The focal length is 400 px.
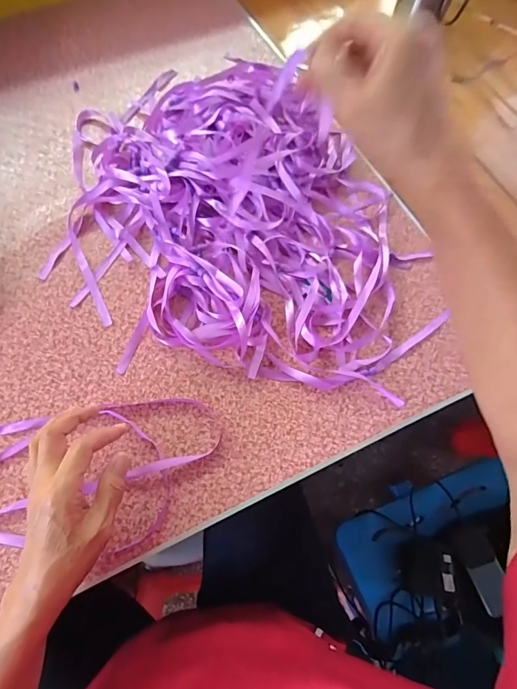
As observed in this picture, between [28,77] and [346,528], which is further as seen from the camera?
[346,528]

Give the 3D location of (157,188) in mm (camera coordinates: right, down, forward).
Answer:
(-128, -193, 504)

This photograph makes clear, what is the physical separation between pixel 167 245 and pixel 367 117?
0.895ft

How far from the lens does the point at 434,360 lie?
485mm

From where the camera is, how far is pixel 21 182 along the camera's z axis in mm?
516

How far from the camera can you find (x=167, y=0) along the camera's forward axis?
0.692 metres

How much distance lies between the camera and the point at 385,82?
0.282m

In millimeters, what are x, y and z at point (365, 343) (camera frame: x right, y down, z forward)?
(118, 1, 473)

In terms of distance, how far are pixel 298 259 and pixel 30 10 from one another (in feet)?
1.960

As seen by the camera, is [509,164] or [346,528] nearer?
[509,164]

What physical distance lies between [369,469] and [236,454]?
838mm

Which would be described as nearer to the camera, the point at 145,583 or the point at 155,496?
the point at 155,496

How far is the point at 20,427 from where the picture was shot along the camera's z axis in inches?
15.37

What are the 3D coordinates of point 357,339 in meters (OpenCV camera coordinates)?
(0.110, -0.004, 0.481)

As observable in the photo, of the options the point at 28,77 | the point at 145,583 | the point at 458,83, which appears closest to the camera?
the point at 28,77

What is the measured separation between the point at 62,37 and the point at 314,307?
1.925 feet

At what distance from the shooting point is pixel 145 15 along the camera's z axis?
2.215 ft

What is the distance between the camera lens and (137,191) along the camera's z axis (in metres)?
0.507

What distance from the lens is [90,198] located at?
502 mm

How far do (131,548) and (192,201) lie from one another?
0.400 meters

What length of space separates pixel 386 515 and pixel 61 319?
635 mm

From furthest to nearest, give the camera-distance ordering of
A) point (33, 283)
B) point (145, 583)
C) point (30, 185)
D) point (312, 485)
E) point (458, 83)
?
point (312, 485) → point (145, 583) → point (458, 83) → point (30, 185) → point (33, 283)

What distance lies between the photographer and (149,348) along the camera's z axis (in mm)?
447
